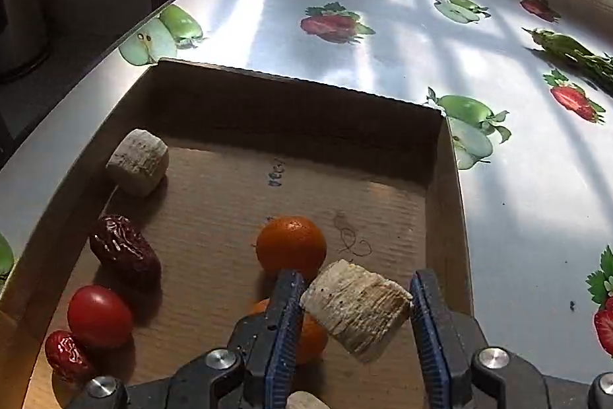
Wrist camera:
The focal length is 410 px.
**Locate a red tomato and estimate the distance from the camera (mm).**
(x=99, y=315), 142 mm

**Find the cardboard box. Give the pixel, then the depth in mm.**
(x=444, y=205), 224 mm

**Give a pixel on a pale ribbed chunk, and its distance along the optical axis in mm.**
(x=356, y=309), 100 mm

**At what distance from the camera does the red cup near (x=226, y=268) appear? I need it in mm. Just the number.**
Red cup not visible.

